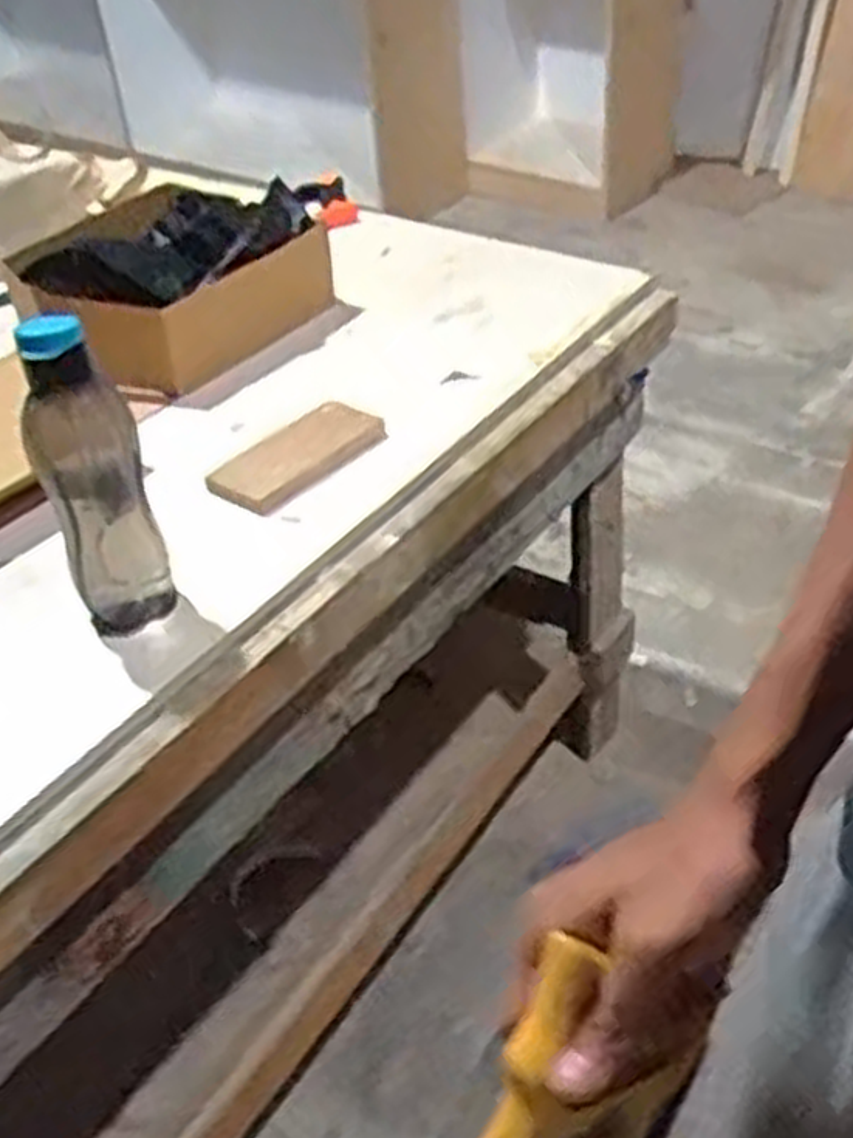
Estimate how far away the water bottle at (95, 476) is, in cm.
88.8
